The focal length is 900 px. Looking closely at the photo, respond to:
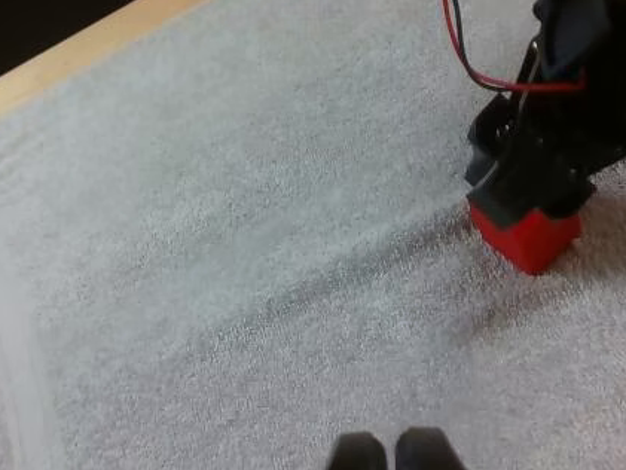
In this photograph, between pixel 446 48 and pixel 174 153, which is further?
pixel 174 153

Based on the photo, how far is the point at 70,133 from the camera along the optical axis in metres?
0.678

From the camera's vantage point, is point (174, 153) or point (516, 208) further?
point (174, 153)

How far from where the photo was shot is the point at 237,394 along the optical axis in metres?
0.501

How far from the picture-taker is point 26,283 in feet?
2.004

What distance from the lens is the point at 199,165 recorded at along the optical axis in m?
0.608

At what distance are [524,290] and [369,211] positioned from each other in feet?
0.359

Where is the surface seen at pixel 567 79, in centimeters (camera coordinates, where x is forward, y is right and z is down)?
(31.9, 9.0, -5.5)

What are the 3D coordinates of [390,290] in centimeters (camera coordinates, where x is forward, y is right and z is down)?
(50.0, 4.3, 3.1)

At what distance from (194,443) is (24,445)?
112 mm

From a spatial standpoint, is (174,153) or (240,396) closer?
(240,396)

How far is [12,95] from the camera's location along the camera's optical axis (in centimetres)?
73.2

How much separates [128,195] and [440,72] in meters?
0.225

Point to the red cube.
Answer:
(525, 232)

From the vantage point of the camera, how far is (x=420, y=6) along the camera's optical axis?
0.609 meters

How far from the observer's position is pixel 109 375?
1.779ft

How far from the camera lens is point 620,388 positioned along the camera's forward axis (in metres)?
0.423

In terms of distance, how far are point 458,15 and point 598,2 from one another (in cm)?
29.1
